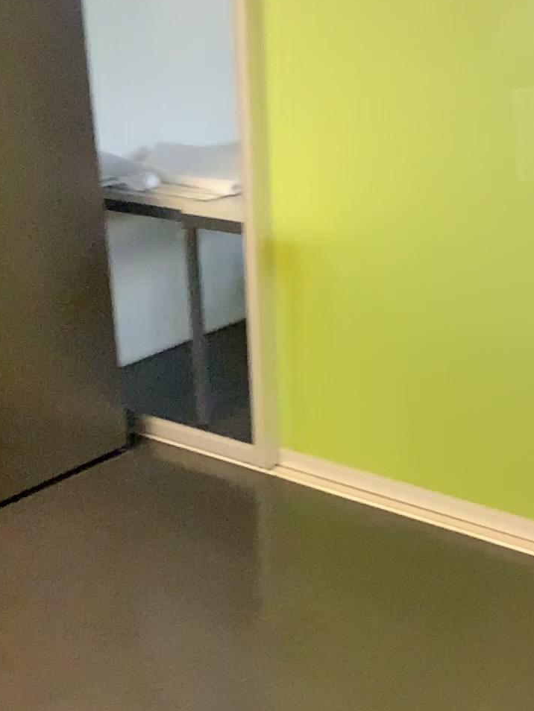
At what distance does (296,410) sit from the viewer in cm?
343

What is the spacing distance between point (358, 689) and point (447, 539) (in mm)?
706

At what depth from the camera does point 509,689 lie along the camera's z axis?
7.99 ft

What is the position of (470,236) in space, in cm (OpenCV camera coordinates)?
(50, -29, 291)

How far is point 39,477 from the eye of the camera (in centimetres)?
350

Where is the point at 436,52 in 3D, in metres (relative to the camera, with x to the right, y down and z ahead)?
(0.40, -0.71, 2.84)

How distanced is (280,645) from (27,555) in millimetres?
803

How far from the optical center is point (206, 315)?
150 inches

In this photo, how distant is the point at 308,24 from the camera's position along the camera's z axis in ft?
10.0

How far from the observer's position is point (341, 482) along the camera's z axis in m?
3.37

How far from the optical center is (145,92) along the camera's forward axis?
4492mm

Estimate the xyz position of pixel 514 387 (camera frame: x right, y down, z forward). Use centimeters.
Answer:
(62, 8, 294)

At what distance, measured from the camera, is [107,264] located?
12.2 feet

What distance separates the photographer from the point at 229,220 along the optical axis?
3560 millimetres
